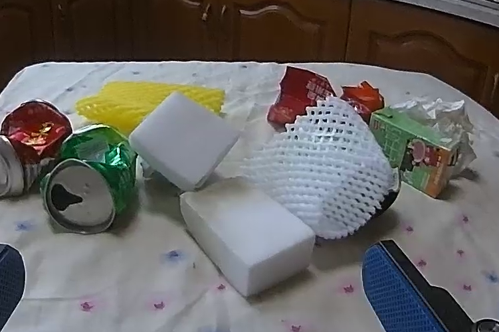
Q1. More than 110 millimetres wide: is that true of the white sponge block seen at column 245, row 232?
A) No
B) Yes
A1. A)

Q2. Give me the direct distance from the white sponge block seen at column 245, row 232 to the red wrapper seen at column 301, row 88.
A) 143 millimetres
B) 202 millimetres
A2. B)

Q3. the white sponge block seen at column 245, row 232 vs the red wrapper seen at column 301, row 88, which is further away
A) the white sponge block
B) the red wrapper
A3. B)

